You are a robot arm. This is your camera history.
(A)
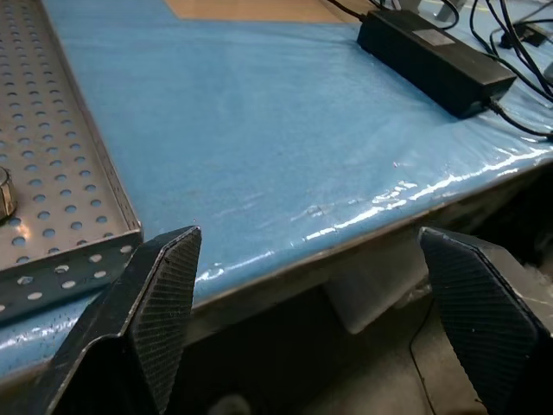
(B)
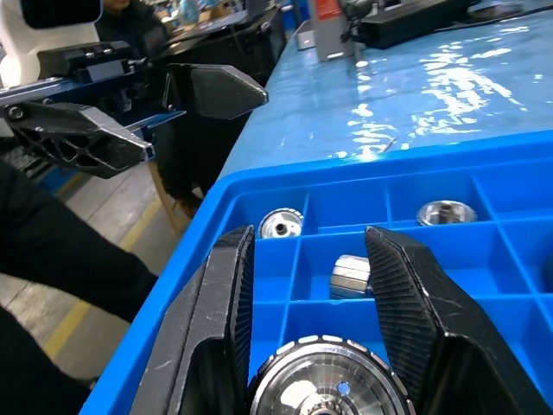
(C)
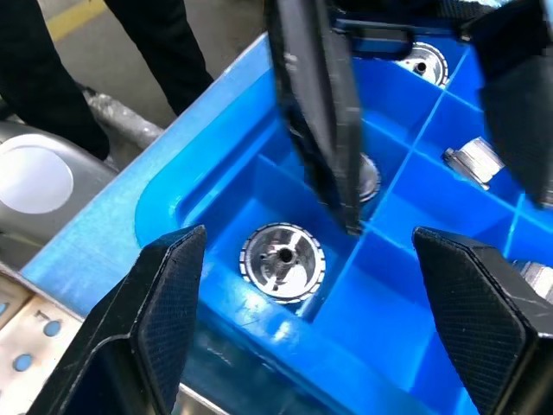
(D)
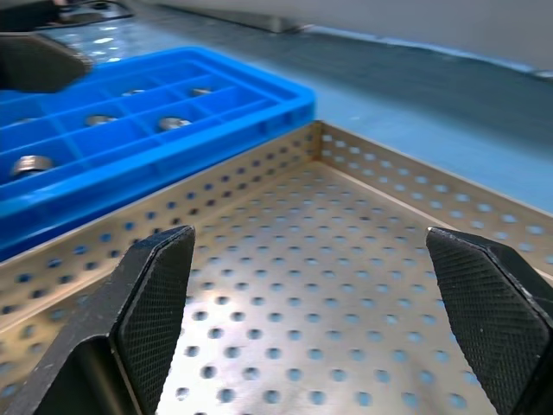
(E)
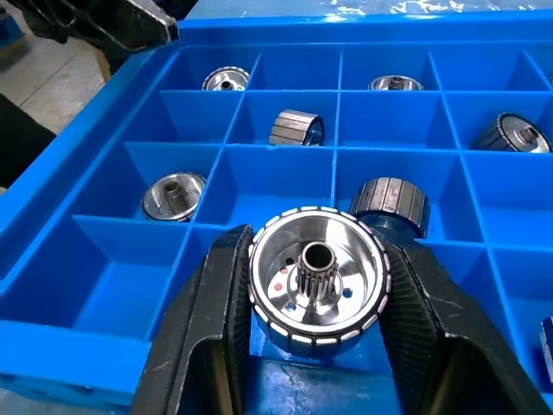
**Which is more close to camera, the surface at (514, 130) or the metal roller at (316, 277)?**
the metal roller at (316, 277)

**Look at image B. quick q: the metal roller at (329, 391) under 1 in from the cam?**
no

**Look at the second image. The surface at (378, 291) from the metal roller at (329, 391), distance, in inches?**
approx. 1.2 in

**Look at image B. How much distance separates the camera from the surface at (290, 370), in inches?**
approx. 2.8 in

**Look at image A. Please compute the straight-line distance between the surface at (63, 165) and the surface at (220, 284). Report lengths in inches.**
approx. 4.9 in

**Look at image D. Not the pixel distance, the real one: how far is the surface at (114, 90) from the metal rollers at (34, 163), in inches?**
approx. 6.2 in

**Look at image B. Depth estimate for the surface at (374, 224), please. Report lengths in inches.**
approx. 8.9 in

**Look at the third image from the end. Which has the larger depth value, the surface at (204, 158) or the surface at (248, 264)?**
the surface at (248, 264)

